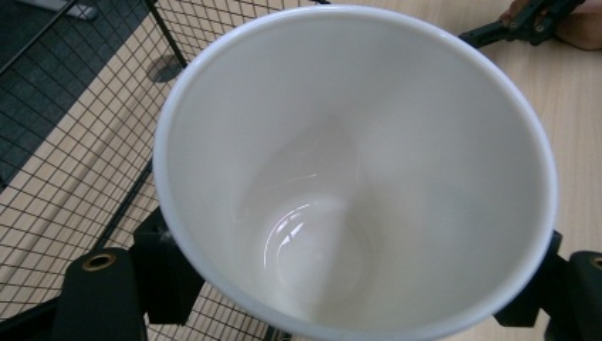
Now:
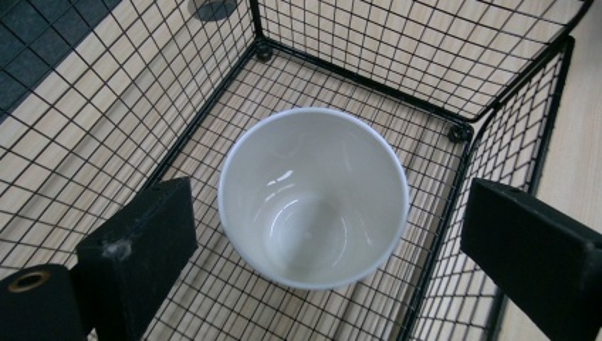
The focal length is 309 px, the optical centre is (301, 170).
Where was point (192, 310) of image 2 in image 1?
hidden
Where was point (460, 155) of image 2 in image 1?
hidden
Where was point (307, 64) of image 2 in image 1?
hidden
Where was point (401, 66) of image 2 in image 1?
hidden
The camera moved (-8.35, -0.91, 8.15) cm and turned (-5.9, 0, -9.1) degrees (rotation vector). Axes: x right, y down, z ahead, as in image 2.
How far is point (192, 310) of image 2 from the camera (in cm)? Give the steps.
In image 1: hidden, so can't triangulate
Depth ≈ 20.1 cm
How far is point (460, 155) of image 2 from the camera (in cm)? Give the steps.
In image 1: hidden, so can't triangulate
Depth ≈ 24.2 cm
